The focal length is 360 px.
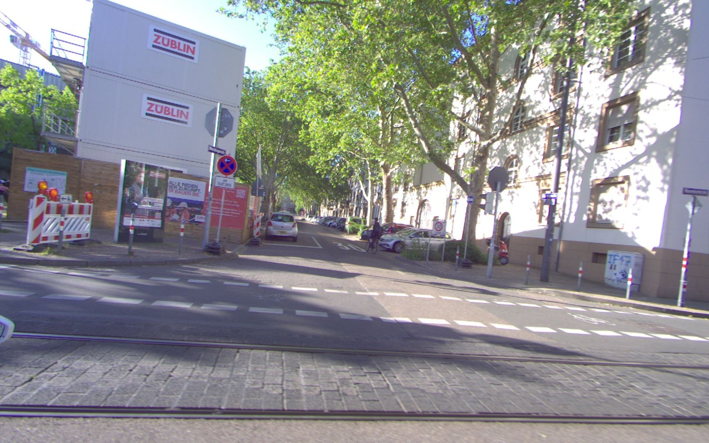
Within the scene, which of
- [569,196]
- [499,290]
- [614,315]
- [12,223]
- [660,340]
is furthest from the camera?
[569,196]

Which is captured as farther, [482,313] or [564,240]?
[564,240]

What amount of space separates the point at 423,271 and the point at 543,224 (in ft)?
29.0

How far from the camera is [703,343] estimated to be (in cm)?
682

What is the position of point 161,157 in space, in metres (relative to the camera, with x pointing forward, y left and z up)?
(16.06, 8.57, 3.14)

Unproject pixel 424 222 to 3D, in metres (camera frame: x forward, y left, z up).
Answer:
(35.47, -6.65, 0.84)

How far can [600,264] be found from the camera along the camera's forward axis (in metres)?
15.0

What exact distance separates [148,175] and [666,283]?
57.5ft

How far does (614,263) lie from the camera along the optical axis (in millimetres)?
13981

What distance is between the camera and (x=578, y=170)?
1673 cm

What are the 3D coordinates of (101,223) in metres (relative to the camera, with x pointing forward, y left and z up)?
(14.01, 9.80, 0.28)

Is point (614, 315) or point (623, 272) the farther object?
point (623, 272)

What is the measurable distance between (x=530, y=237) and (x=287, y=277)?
50.3 feet

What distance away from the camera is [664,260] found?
12623 mm

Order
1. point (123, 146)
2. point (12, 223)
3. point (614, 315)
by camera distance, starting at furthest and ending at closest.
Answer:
point (123, 146) > point (12, 223) > point (614, 315)

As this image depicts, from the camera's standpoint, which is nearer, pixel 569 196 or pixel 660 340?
pixel 660 340

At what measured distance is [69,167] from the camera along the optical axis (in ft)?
44.3

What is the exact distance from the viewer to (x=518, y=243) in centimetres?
2043

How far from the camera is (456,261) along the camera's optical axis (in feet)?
53.3

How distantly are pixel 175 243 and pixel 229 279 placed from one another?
20.1 feet

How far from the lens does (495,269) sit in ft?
50.6

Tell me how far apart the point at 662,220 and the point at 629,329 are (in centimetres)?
776

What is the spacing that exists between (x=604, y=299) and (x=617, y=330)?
4.57 m
